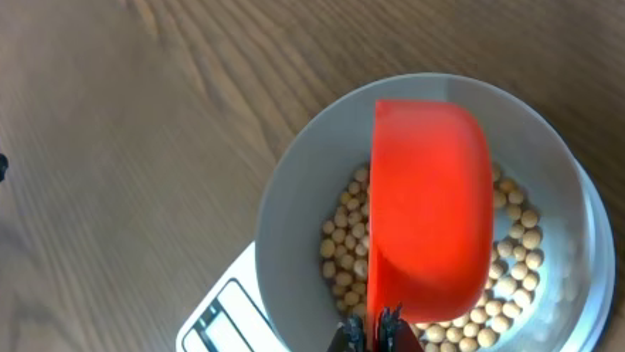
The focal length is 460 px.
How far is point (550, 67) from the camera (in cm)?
23.9
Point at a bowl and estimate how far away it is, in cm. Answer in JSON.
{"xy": [328, 151], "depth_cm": 19.6}
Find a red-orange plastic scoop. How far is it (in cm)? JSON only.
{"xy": [431, 182], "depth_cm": 11.0}
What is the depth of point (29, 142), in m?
0.381
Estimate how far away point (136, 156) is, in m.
0.332
